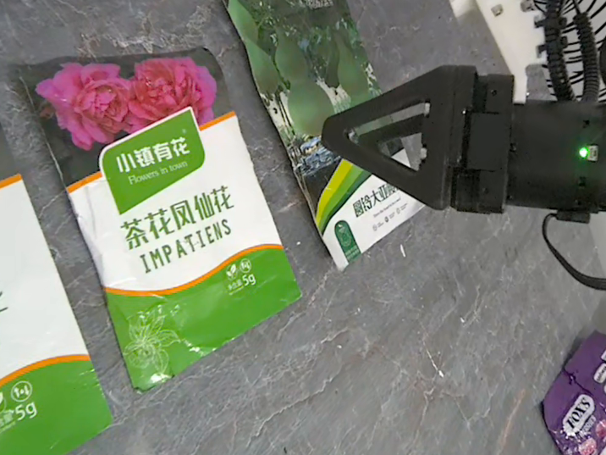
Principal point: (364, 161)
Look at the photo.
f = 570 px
Question: In centimeters, what is the displacement from the camera's optical center to the green-white packet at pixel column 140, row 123? Use the axes x right, y down, z forward.
Answer: (-11.2, -2.4, 28.7)

Question: Suppose the camera sits at the origin with axes x right, y down, z forward. Where, in centimeters, is the purple snack pouch?
Answer: (21.5, 20.1, 53.2)

